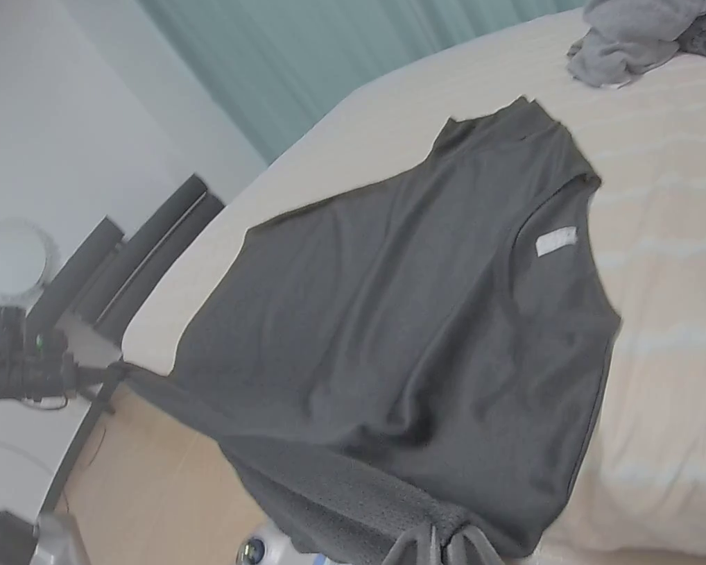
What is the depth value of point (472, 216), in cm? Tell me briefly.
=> The z-distance from the camera to point (472, 216) is 33.5 cm.
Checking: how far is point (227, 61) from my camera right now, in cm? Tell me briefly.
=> Seen from the camera, point (227, 61) lies at a depth of 223.5 cm.
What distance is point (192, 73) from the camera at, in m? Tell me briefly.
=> The camera is separated from point (192, 73) by 2.405 m.
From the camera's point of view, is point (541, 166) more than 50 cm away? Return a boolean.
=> false
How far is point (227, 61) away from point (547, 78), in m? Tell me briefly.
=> The distance separating point (227, 61) and point (547, 78) is roughly 2.359 m.
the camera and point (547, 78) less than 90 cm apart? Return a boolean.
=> true
